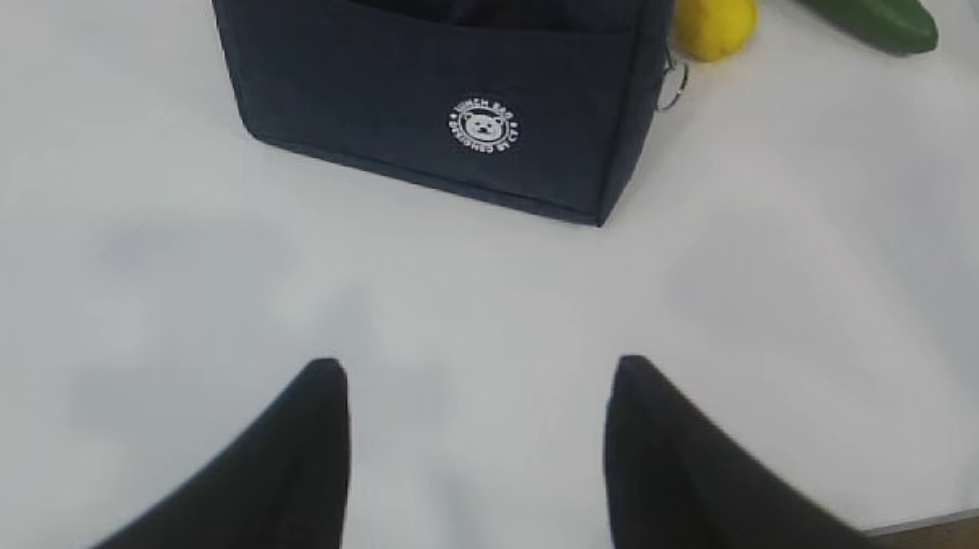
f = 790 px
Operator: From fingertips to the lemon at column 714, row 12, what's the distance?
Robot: about 0.423 m
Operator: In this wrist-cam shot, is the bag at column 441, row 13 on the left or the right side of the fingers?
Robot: left
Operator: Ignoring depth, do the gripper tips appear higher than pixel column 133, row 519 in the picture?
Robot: yes
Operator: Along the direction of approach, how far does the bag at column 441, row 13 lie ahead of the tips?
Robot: about 0.258 m
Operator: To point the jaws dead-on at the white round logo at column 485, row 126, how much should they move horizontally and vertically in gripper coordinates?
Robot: right: 0.008 m / down: 0.032 m
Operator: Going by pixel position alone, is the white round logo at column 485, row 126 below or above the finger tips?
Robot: above
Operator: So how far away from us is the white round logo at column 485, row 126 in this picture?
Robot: about 0.391 m
